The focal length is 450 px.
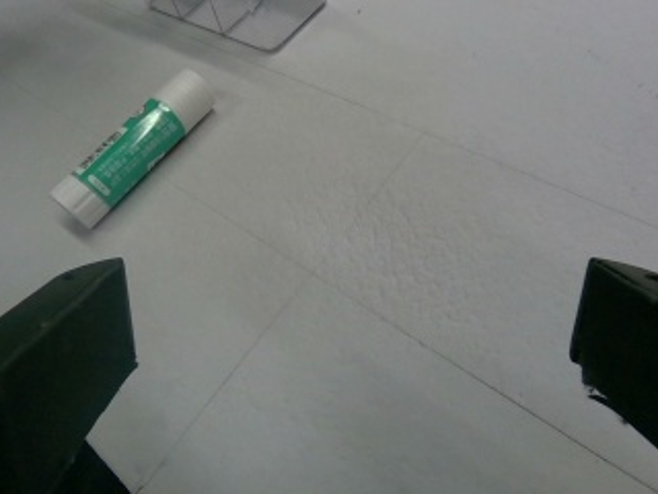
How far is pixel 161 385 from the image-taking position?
0.181 metres

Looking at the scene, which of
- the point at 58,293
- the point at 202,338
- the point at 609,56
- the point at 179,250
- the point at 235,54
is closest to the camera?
the point at 58,293

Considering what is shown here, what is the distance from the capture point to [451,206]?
0.202 meters

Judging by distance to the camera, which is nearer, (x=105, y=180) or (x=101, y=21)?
(x=105, y=180)

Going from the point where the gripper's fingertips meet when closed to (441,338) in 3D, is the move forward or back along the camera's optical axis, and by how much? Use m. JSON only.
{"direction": "forward", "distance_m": 0.062}

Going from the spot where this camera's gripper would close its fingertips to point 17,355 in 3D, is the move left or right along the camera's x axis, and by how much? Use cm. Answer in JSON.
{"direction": "left", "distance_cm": 4.6}

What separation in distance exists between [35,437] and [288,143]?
192 millimetres

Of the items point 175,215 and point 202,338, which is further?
point 175,215

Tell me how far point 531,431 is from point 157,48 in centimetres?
30.0

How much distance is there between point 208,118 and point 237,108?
0.057 ft

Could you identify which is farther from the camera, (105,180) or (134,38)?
(134,38)

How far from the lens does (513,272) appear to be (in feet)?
0.603

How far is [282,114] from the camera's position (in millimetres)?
245

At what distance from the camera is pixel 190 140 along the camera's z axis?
245 millimetres

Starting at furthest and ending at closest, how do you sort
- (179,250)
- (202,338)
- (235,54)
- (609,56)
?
(235,54) → (609,56) → (179,250) → (202,338)

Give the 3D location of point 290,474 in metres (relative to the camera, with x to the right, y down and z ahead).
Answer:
(-0.014, 0.081, 0.159)

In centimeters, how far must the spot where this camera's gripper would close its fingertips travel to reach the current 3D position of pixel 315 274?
8.3

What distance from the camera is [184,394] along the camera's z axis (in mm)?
178

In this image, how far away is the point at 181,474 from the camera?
0.164m

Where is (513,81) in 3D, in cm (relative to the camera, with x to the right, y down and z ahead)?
(9.4, -8.5, 23.3)

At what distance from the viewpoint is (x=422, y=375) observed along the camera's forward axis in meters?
0.169

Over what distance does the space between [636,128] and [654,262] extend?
69 millimetres

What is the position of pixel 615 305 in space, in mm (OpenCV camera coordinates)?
(46, 9, 74)

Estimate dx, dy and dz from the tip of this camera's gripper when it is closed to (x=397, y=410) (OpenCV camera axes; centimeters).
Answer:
(2.1, 5.3, 5.2)

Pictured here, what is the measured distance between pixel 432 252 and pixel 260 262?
76mm

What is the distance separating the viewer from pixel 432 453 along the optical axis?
15.6 centimetres

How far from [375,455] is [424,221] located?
0.323ft
